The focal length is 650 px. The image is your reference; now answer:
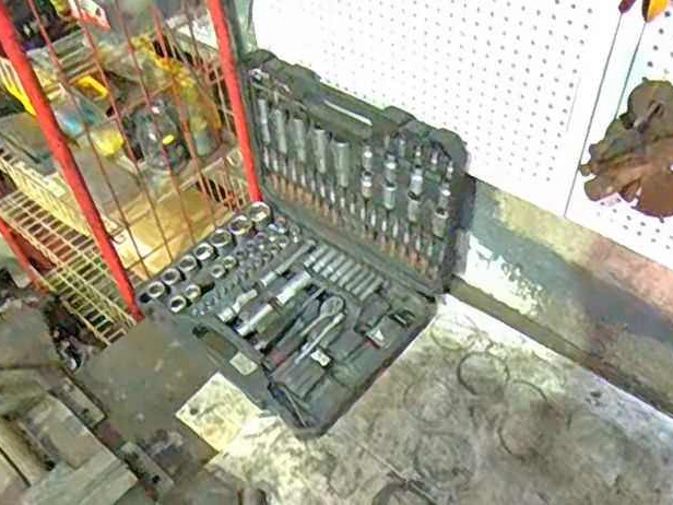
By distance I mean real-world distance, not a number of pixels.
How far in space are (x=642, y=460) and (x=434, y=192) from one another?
43.0cm

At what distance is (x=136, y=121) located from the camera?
1022mm

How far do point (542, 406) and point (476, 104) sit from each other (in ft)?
1.350

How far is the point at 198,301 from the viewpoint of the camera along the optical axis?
99.4 cm

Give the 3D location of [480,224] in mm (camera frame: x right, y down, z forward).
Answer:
(204, -40, 925)

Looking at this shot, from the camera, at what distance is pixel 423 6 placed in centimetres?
72.2

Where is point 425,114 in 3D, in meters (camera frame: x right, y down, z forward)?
(0.113, -0.174, 0.823)

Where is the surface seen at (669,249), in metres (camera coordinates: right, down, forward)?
(0.359, -0.003, 0.699)

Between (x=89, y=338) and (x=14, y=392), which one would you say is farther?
(x=89, y=338)

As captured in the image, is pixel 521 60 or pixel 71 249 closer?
pixel 521 60

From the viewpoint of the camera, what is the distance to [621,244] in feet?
2.441

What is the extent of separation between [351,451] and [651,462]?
15.00 inches

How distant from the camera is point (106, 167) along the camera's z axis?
3.618ft

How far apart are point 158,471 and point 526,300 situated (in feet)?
1.847

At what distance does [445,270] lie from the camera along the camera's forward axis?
3.293 ft

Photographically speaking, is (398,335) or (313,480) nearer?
(313,480)

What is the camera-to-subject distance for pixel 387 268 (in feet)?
3.287

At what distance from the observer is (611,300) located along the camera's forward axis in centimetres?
86.0

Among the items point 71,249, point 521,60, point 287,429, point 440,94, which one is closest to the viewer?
point 521,60

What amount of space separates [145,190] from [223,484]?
0.487m

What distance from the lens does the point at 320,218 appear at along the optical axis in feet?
3.487

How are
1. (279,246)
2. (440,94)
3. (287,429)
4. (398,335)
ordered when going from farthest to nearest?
(279,246)
(398,335)
(287,429)
(440,94)

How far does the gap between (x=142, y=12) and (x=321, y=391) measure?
587mm
